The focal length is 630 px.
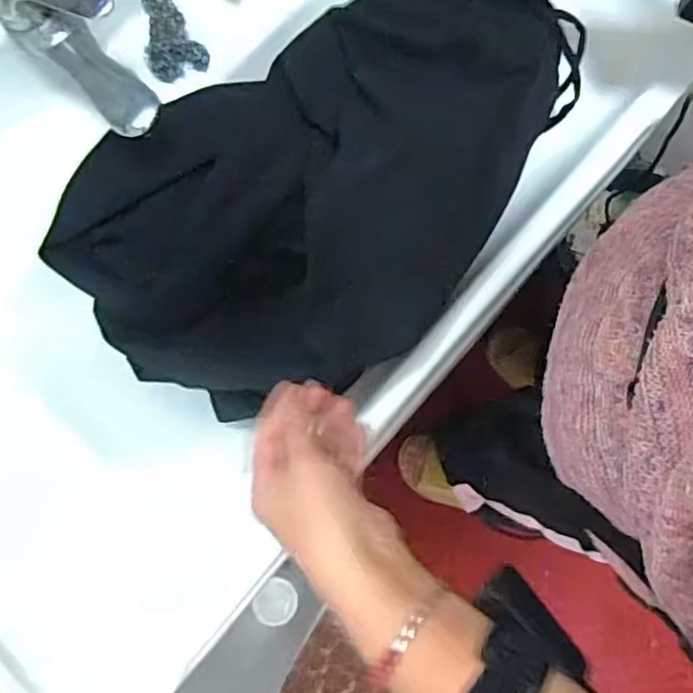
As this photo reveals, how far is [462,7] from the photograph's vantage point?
43.9 centimetres

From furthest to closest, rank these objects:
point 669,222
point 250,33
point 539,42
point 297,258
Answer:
point 250,33 → point 297,258 → point 539,42 → point 669,222

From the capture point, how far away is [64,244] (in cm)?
55.6

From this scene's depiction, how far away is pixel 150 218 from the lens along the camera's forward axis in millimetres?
563

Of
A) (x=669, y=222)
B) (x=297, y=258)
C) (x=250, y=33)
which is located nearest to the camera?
(x=669, y=222)

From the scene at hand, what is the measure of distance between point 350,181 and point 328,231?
47 millimetres

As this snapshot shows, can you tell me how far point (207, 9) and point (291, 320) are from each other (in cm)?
31.6

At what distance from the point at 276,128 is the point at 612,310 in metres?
0.35

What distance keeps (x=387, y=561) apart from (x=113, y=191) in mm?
396

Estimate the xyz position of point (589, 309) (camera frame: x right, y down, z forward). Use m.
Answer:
(0.149, -0.024, 0.372)

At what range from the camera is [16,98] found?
575 millimetres

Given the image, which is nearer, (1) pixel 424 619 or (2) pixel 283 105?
(1) pixel 424 619

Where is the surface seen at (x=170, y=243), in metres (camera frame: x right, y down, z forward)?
(-0.148, -0.093, 0.555)

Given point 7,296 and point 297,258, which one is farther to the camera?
point 7,296

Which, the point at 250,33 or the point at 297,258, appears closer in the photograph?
the point at 297,258

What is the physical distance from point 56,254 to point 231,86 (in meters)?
0.21

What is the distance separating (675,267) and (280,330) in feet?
1.06

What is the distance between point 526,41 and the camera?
44.1 cm

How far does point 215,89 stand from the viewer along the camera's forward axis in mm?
578

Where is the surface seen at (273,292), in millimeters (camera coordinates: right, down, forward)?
(-59, -49, 537)

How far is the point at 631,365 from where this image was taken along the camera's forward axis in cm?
33.9

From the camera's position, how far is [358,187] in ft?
1.73

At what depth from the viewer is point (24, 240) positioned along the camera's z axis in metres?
0.61
